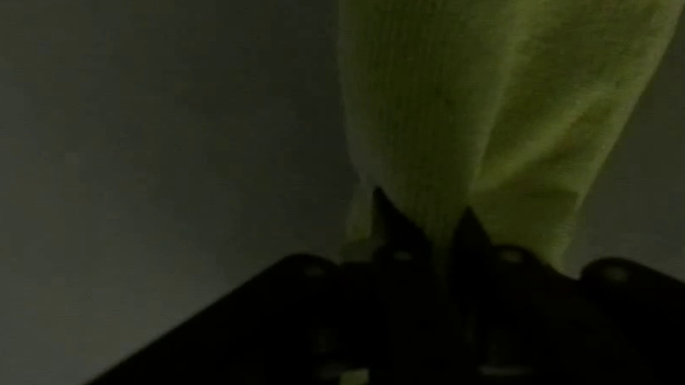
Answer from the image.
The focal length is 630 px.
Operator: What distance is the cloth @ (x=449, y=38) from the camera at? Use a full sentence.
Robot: The distance from the camera to the cloth @ (x=449, y=38) is 15.0 cm.
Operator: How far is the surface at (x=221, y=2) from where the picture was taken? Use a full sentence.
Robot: From the look of it, the surface at (x=221, y=2) is 17.3 cm from the camera.
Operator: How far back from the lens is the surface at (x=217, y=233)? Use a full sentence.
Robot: The camera is separated from the surface at (x=217, y=233) by 20.9 cm.
